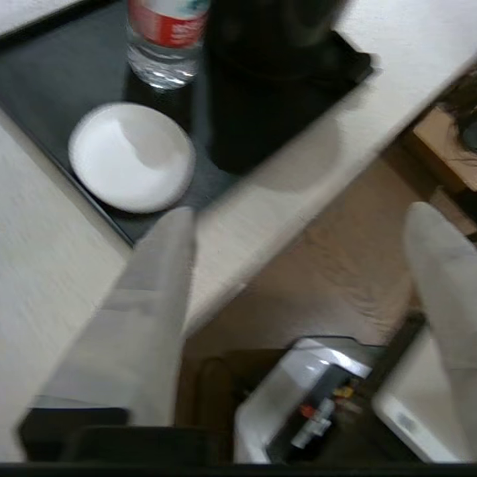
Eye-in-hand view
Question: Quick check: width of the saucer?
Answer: Approximately 0.115 m.

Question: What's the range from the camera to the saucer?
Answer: Somewhere near 0.408 m.

